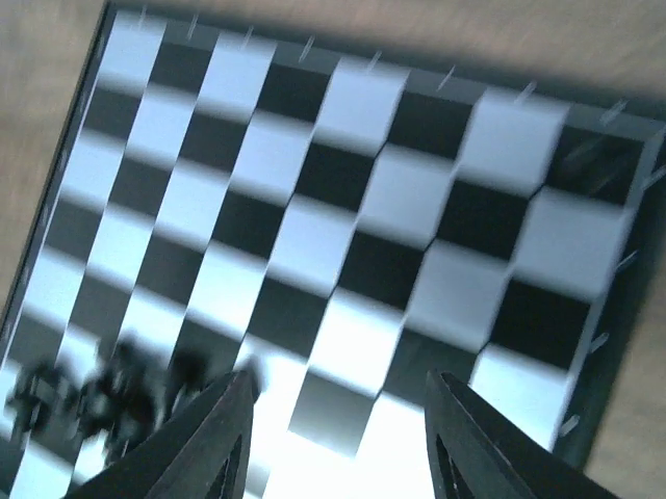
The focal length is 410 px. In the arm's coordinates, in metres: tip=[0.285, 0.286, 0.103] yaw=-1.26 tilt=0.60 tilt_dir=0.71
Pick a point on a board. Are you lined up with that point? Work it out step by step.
Board: at (359, 218)
Spot straight below the gripper: (382, 353)
Gap right in the image ≈ -0.009 m
Gap up in the image ≈ 0.056 m
Image right, in the arm's axes = (cos(yaw), sin(yaw)) = (cos(-1.26), sin(-1.26)) = (0.306, -0.952)
Image up, in the arm's axes = (-sin(yaw), cos(yaw)) = (0.952, 0.306)
Move = gap right * image right + gap up * image up = -0.009 * (0.306, -0.952) + 0.056 * (0.952, 0.306) = (0.051, 0.026) m
Goal = tip + move = (0.285, 0.286) + (0.051, 0.026) = (0.336, 0.312) m
Length of the move = sqrt(0.051^2 + 0.026^2) = 0.057 m
Lined up (within 0.02 m)? 0.057 >= 0.02, so no
